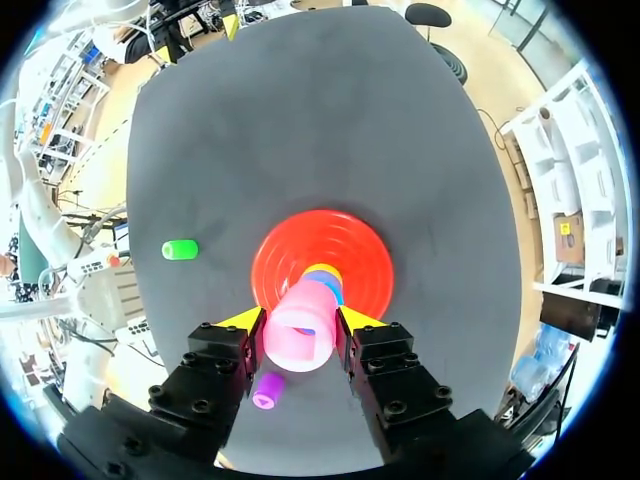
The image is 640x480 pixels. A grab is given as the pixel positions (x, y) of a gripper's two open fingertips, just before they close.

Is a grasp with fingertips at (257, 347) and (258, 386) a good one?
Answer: No

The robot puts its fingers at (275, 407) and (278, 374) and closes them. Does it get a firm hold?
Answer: Yes

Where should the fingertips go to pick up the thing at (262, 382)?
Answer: [[249, 385], [290, 391]]

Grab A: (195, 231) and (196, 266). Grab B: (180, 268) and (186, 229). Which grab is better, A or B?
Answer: B

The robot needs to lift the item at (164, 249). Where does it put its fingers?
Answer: [[182, 233], [184, 266]]

